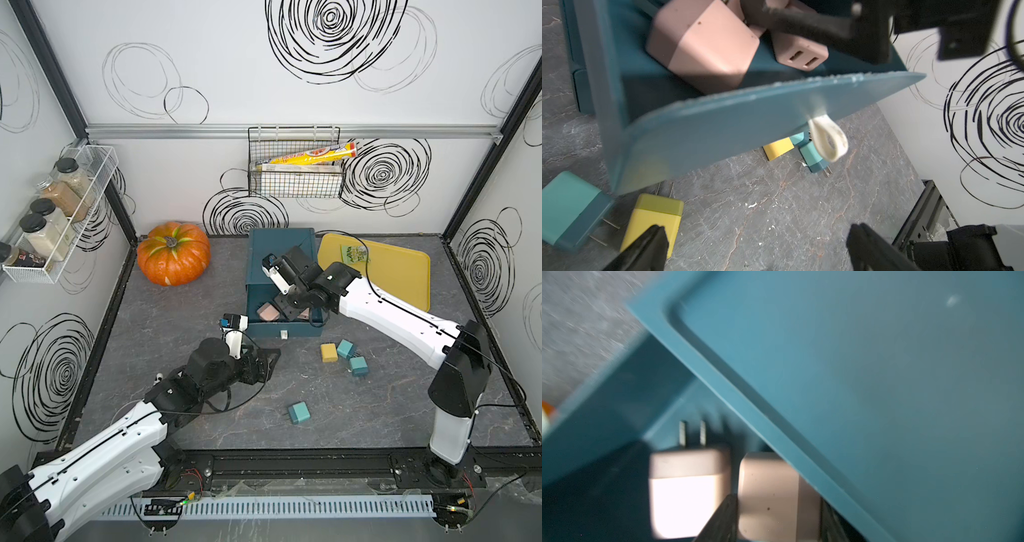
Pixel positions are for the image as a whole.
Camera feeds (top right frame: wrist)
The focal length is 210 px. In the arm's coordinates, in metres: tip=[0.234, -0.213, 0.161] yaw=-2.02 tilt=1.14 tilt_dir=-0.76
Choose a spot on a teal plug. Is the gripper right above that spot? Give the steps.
Teal plug: pixel (562, 216)
Spot straight below the gripper: (668, 248)
Gap right in the picture ~ -0.087 m
Gap up in the picture ~ 0.016 m
Picture right, in the arm's axes = (cos(yaw), sin(yaw)) = (cos(-2.02), sin(-2.02)) = (-0.434, -0.901)
Picture up, in the arm's axes = (-sin(yaw), cos(yaw)) = (0.901, -0.434)
Move = gap right * picture right + gap up * picture up = -0.087 * (-0.434, -0.901) + 0.016 * (0.901, -0.434) = (0.052, 0.071) m
New position = tip + move = (0.234, -0.213) + (0.052, 0.071) = (0.286, -0.142) m
Length of the move = sqrt(0.052**2 + 0.071**2) = 0.088 m
Lined up (within 0.02 m)? 0.088 >= 0.02, so no
